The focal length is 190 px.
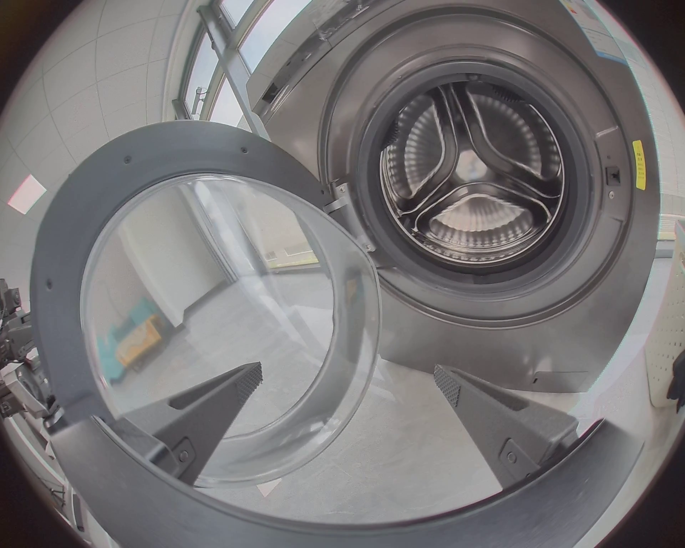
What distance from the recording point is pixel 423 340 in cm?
38.4

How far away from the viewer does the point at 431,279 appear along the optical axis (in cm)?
29.7

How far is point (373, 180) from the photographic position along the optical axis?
0.892 ft

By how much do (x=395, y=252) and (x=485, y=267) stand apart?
0.523ft

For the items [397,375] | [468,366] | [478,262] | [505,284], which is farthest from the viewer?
[397,375]

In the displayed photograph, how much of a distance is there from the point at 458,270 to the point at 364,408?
443mm

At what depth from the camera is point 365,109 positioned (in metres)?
0.195

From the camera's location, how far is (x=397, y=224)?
337 millimetres

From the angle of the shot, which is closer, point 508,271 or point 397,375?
point 508,271

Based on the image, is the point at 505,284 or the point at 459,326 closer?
the point at 505,284

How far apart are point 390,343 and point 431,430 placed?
0.800 feet

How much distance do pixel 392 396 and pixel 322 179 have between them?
0.562m

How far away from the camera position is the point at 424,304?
33.2cm

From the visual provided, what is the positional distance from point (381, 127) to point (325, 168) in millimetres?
117

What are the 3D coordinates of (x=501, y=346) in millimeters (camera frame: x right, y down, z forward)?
(295, 135, 263)

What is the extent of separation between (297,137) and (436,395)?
65.4 cm

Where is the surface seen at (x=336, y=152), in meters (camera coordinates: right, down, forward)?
(-0.010, -0.190, 0.260)

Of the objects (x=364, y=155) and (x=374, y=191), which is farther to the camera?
(x=374, y=191)

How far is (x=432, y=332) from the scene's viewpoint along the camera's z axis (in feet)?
1.163

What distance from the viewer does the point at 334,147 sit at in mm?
255

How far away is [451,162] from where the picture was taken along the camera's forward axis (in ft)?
1.225

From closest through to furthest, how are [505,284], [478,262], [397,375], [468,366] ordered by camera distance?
[505,284] < [478,262] < [468,366] < [397,375]

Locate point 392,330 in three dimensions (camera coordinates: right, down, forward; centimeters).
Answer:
(12.3, 13.9, 43.2)
